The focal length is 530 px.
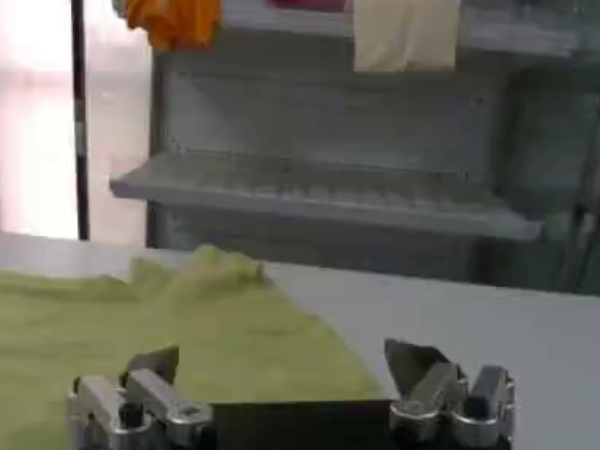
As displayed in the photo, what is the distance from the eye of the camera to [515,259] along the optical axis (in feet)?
4.485

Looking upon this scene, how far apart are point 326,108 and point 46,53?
0.928 metres

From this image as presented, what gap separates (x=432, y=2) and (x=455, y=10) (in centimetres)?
4.3

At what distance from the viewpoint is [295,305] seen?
0.469 meters

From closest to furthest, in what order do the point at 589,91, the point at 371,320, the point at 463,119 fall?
the point at 371,320
the point at 589,91
the point at 463,119

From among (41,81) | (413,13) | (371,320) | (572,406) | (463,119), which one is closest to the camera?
(572,406)

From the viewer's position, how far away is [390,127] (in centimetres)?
141.0

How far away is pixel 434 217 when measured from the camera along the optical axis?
3.577ft

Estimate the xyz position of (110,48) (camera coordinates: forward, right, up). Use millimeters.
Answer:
(1480, -542, 500)

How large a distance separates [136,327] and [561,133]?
1.215 m

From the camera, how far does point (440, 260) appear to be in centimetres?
147.0

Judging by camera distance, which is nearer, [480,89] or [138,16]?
[138,16]

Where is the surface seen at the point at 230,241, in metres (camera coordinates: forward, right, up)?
(1.489, -0.201, -0.048)

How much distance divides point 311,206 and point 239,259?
1.882 feet

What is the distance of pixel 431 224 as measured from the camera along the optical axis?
1092 mm

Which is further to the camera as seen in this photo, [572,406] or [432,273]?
[432,273]

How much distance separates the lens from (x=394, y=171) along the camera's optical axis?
1.420 m

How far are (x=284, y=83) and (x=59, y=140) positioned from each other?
2.681 ft

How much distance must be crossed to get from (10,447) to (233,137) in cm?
123.0

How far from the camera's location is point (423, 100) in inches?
54.60

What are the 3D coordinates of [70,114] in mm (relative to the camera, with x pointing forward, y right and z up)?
(1671, -745, 355)

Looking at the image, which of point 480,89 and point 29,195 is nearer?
point 480,89

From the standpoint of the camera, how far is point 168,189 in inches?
43.06
